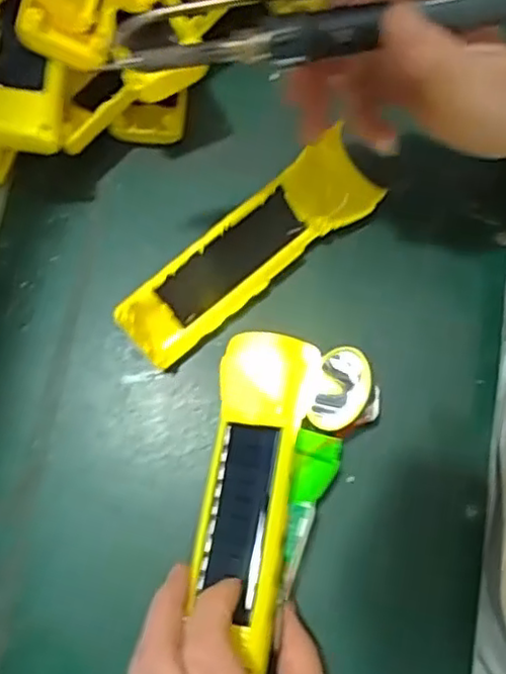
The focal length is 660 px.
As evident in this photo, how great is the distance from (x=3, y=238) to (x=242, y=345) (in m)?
0.158

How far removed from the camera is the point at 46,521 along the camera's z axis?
1.170 ft

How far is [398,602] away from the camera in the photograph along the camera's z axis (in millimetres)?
344

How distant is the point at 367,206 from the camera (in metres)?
0.380

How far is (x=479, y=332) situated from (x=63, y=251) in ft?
0.804

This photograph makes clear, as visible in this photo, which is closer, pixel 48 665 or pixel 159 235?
pixel 48 665

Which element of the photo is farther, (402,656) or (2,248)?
(2,248)

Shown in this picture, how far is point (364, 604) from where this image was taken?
344 mm

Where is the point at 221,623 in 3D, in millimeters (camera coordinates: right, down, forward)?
(-13, 119, 268)

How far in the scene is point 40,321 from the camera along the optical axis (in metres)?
0.378

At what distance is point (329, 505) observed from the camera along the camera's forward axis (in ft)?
1.162

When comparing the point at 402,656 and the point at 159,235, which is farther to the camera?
the point at 159,235

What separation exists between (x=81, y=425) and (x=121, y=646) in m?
0.119

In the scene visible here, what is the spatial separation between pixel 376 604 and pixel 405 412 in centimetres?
10.4

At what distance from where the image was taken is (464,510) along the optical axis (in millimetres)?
350

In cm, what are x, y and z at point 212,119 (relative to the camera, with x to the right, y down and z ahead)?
(-2.4, -12.8, 39.8)

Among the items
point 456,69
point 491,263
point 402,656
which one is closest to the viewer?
point 456,69

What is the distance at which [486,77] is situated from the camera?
269 mm

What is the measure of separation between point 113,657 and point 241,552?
10.2cm

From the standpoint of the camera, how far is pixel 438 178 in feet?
1.271

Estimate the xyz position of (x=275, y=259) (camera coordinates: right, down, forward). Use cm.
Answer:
(1.3, -4.3, 37.5)

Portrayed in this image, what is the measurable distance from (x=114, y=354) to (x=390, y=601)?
0.202m

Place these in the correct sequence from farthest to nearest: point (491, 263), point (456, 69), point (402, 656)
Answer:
1. point (491, 263)
2. point (402, 656)
3. point (456, 69)
